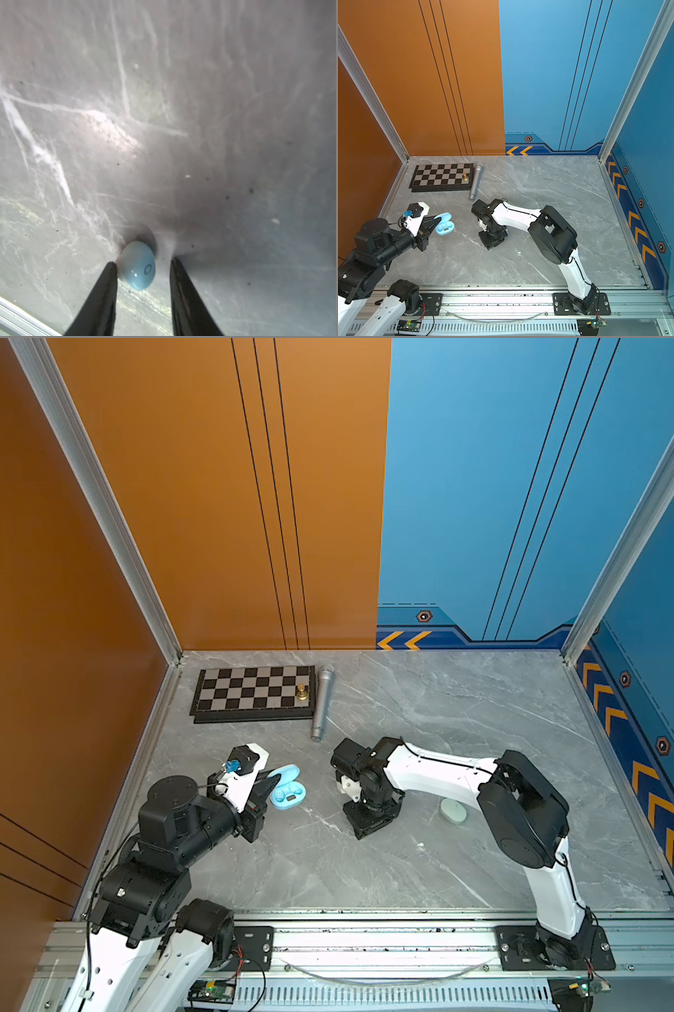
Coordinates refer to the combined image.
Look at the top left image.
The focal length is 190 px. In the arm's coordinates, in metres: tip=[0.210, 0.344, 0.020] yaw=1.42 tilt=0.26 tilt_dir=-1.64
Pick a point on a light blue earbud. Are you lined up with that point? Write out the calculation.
Light blue earbud: at (138, 269)
Spot straight below the gripper: (141, 269)
Gap right in the image ≈ 0.001 m
Gap up in the image ≈ 0.008 m
Image right, in the arm's axes = (cos(yaw), sin(yaw)) = (cos(1.42), sin(1.42)) = (0.150, 0.989)
Image up, in the arm's axes = (-sin(yaw), cos(yaw)) = (-0.989, 0.150)
Move = gap right × image right + gap up × image up = 0.001 × (0.150, 0.989) + 0.008 × (-0.989, 0.150) = (-0.008, 0.002) m
Goal = tip + move = (0.210, 0.344) + (-0.008, 0.002) = (0.202, 0.346) m
Distance to move = √((-0.008)² + 0.002²) = 0.008 m
Lined up (within 0.02 m)? 0.008 < 0.02, so yes
